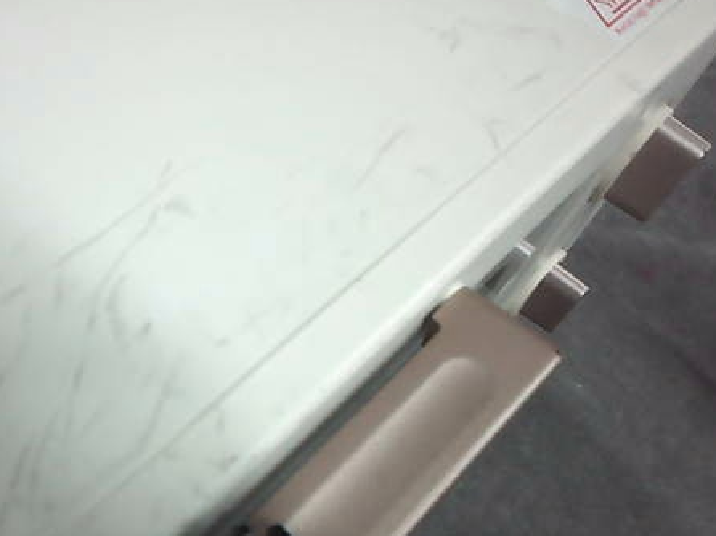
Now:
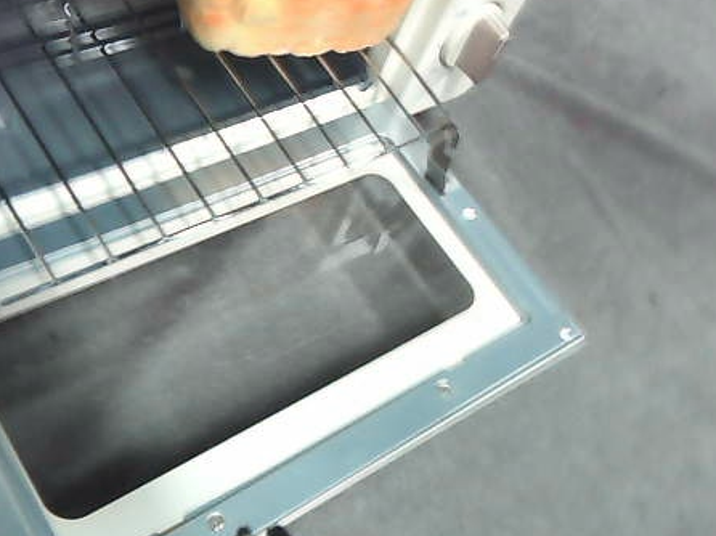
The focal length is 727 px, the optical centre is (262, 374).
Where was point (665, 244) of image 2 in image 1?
out of view
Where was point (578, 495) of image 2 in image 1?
out of view
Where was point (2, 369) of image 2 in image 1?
out of view
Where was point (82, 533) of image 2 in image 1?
out of view
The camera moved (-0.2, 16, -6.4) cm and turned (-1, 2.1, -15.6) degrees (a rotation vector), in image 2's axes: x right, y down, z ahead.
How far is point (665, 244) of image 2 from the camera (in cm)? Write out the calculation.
Match in image 1: out of view, so can't triangulate
Estimated depth ≈ 45.7 cm
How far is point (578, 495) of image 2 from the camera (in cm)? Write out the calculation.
Match in image 1: out of view, so can't triangulate
Estimated depth ≈ 36.9 cm
